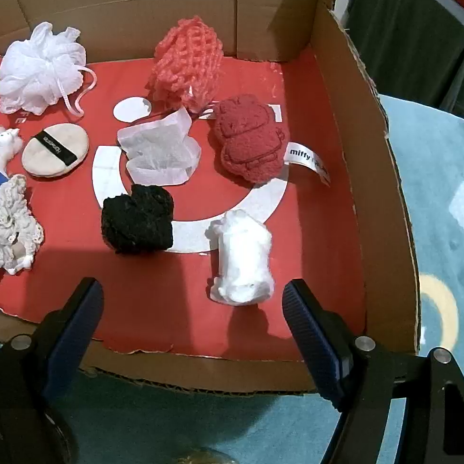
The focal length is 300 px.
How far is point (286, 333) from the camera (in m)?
0.14
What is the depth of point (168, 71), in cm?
18.5
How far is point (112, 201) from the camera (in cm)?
14.9
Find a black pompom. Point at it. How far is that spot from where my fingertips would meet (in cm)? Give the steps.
Where the fingertips would meet: pixel (193, 287), depth ≈ 12.9 cm
Black pompom: pixel (136, 223), depth ≈ 14.4 cm
Forward = object depth − fingertip depth = 14.4 − 12.9 = 1.5 cm
Right of the fingertips ≈ -2.8 cm
Down from the fingertips ≈ -2.8 cm
Total distance = √(forward² + right² + down²) = √(1.5² + (-2.8)² + (-2.8)²) = 4.2 cm
